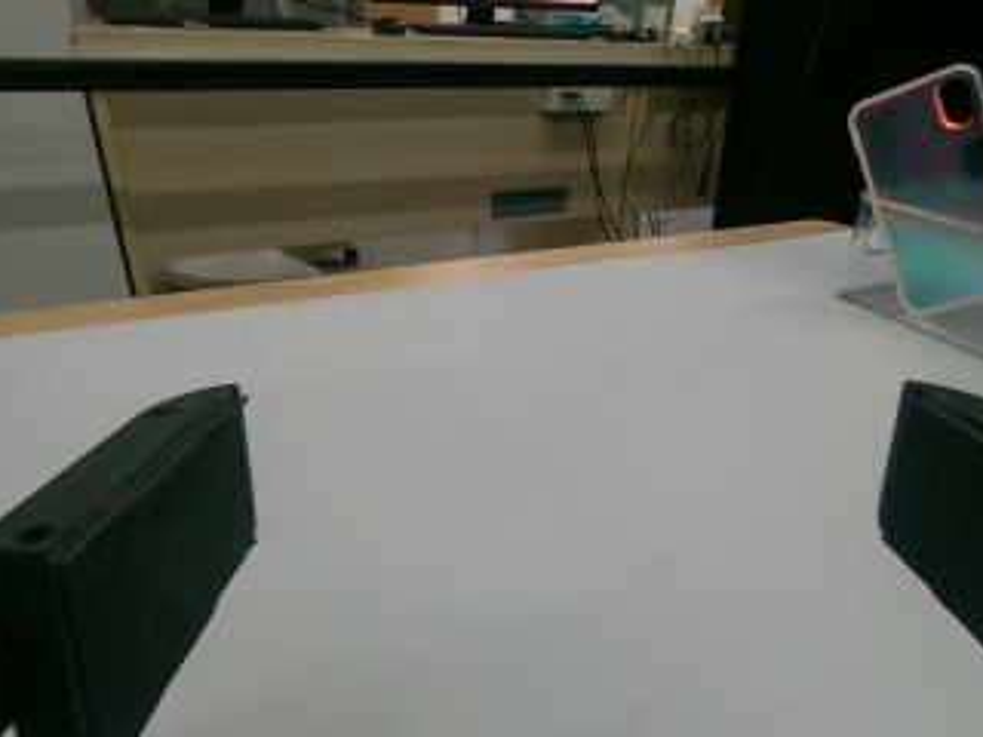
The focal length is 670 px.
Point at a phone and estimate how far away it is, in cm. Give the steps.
Position in the image: (944, 213)
Edges: (908, 85), (973, 299)
Size in pixels = √((973 - 908)² + (299 - 85)²) = 224 px
True size ≈ 14.2 cm
Depth = focal length × true size / size in pixels = 670 × 14.2 / 224 = 42.5 cm
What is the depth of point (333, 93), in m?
1.326
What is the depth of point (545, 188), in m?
1.632
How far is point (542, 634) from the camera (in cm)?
20.4
